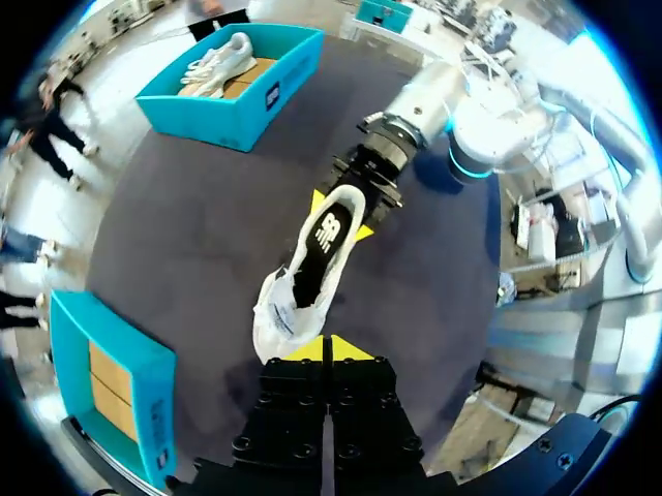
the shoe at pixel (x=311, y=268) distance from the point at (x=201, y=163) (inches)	12.4
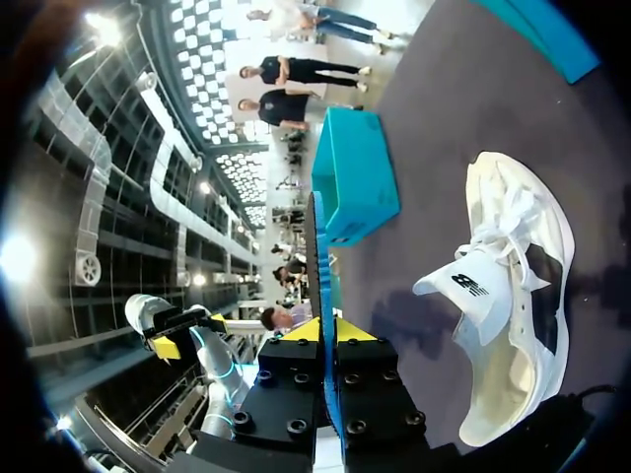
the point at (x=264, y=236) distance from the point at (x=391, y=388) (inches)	283.5
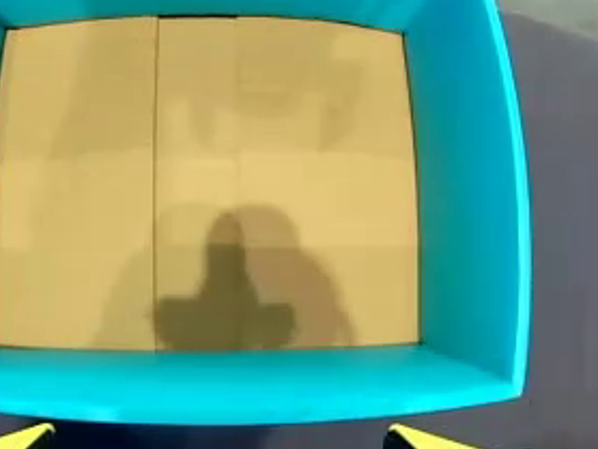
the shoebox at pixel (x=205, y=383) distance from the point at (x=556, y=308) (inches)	13.4
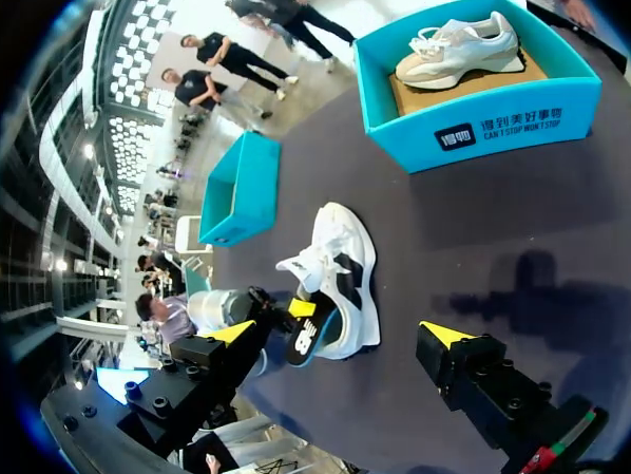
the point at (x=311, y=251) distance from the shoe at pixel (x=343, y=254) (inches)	2.3
